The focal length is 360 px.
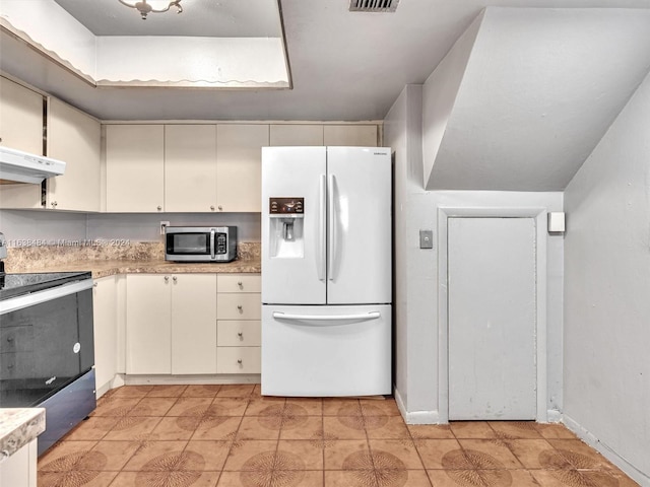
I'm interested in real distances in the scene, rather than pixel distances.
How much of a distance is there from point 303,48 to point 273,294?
1.48 meters

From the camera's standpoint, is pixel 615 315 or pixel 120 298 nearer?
pixel 615 315

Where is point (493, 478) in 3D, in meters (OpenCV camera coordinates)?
(0.79, 1.11, 1.71)

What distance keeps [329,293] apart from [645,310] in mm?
1611

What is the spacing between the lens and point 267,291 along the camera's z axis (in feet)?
7.98

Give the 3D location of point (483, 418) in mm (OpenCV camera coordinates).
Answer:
(960, 1058, 2188)

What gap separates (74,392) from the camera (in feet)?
6.83

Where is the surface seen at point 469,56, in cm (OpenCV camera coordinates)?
(63, -82, 158)

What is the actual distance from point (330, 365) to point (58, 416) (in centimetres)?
156

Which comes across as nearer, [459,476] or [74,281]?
[459,476]

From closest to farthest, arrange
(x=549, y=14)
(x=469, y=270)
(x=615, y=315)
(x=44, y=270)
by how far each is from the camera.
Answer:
(x=549, y=14), (x=615, y=315), (x=469, y=270), (x=44, y=270)

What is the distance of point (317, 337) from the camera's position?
244 centimetres

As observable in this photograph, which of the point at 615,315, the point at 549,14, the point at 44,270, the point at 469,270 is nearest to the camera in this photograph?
the point at 549,14

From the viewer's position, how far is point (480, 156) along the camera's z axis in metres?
1.98

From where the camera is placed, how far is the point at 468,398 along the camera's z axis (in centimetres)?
218

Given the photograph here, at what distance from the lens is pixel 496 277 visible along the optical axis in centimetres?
217

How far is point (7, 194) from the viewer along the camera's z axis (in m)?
2.29

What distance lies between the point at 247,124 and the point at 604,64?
2325mm

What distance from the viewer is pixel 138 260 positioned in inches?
127

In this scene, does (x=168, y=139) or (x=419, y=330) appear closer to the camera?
(x=419, y=330)

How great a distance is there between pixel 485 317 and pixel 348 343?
0.88 m

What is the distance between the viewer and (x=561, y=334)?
218 cm

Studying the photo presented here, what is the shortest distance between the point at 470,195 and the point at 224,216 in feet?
6.78
